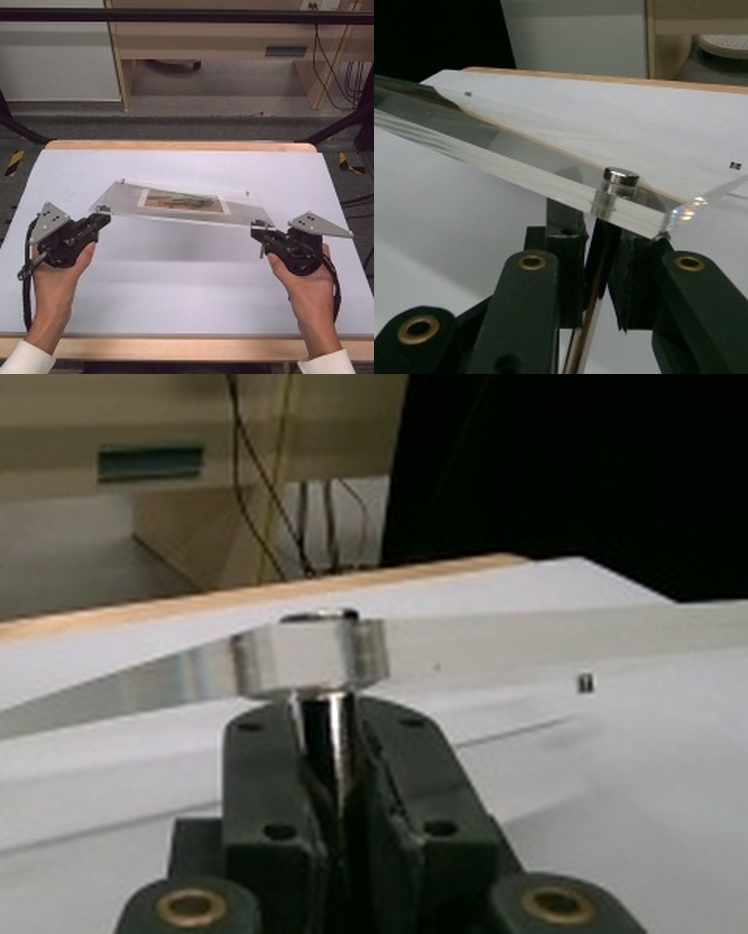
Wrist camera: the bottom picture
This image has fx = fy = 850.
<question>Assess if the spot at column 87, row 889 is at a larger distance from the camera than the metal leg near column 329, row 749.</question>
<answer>yes</answer>
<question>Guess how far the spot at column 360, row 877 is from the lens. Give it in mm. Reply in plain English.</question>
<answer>Relative to the camera, the spot at column 360, row 877 sits at a depth of 89 mm.</answer>
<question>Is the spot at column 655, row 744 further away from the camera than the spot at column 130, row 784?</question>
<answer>yes</answer>
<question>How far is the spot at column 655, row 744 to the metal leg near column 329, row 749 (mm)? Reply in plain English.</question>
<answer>A straight line from the spot at column 655, row 744 to the metal leg near column 329, row 749 would be 392 mm long.</answer>
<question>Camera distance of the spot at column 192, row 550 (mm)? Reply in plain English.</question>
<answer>The z-distance from the camera to the spot at column 192, row 550 is 1870 mm.</answer>
